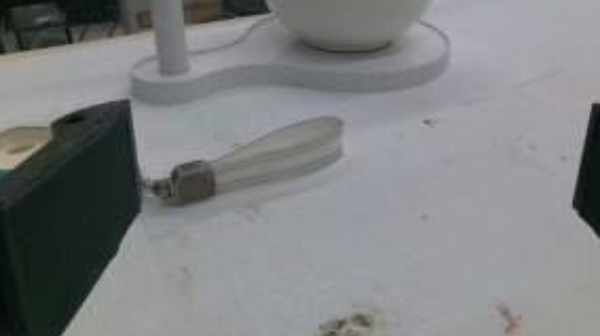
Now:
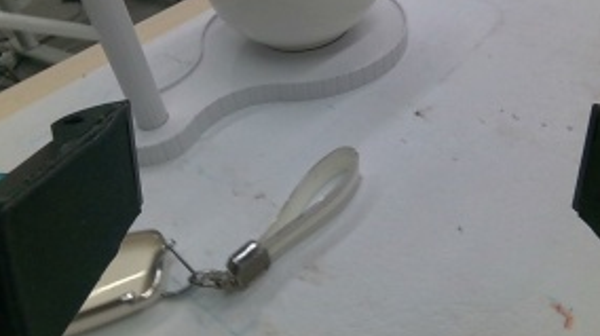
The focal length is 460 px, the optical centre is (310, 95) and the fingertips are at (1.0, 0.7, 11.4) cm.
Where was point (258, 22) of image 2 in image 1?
[299, 12]
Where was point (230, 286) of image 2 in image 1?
[166, 194]
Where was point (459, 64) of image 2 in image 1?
[491, 95]
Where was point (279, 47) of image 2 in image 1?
[315, 45]
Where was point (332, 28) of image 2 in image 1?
[368, 31]
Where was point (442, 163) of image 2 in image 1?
[433, 163]
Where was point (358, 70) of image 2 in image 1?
[380, 73]
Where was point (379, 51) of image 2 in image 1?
[409, 64]
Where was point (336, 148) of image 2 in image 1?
[323, 116]
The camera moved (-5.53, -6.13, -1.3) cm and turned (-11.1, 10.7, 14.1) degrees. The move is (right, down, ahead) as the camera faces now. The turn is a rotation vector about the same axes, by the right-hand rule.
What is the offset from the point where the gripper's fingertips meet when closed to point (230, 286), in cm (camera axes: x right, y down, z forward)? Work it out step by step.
In image 1: (166, 194)
Lens distortion: small
With the camera's turn undone = (166, 194) rotated by (11.1, -10.7, -14.1) degrees = (91, 152)
Disparity in x = 91 - 230 = -139 px
Pixels from centre = 91 - 310 = -219 px
Depth = (focal length * move right - pixels from centre * move ahead) / disparity = (460 * (-5.53) - (-219) * (-1.3)) / (-139) = (-2543.8 - 284.7) / (-139) = -2828.5 / (-139) = 20.3 cm
Right of the camera = (x - centre x) * depth / focal length = (230 - 310) * 20.3 / 460 = -3.5 cm
Down from the camera = (y - centre y) * depth / focal length = (286 - 95) * 20.3 / 460 = 8.4 cm
From the fingertips = (right, down, depth) - fingertips = (-3.5, 8.4, 20.3) - (1.0, 0.7, 11.4) = (-4.5, 7.7, 8.9) cm
Is that point where the fingertips would close? no
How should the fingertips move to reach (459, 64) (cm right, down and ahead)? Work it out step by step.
In image 1: (491, 95)
Lens distortion: small
With the camera's turn undone = (491, 95) rotated by (11.1, -10.7, -14.1) degrees = (386, -25)
Disparity in y = -25 - 64 = -89 px
Pixels from centre = -25 - 95 = -120 px
Depth = (focal length * move down - pixels from centre * move ahead) / disparity = (460 * (-6.13) - (-120) * (-1.3)) / (-89) = (-2819.8 - 156) / (-89) = -2975.8 / (-89) = 33.4 cm
Right of the camera = (x - centre x) * depth / focal length = (459 - 310) * 33.4 / 460 = 10.8 cm
Down from the camera = (y - centre y) * depth / focal length = (64 - 95) * 33.4 / 460 = -2.3 cm
From the fingertips = (right, down, depth) - fingertips = (10.8, -2.3, 33.4) - (1.0, 0.7, 11.4) = (9.8, -3.0, 22.0) cm
Is that point where the fingertips would close? no
